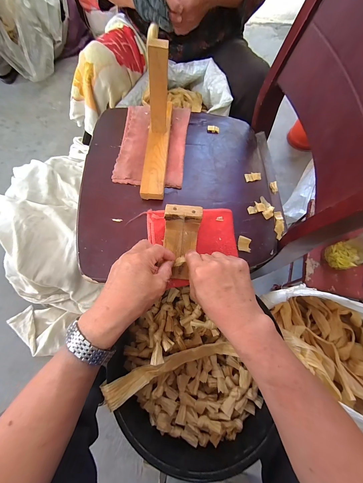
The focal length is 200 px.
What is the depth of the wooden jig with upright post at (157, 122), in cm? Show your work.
Opposite edges: (156, 26), (147, 199)
True size ≈ 32.2 cm
Size in pixels = √((156 − 147)² + (199 − 26)²) = 173 px
Distance = focal length × true size / size in pixels = 200 × 32.2 / 173 = 37.2 cm
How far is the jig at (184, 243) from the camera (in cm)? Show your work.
Opposite edges: (184, 205), (177, 279)
True size ≈ 12.4 cm
Size in pixels = √((184 − 177)² + (279 − 205)²) = 74 px
Distance = focal length × true size / size in pixels = 200 × 12.4 / 74 = 33.5 cm
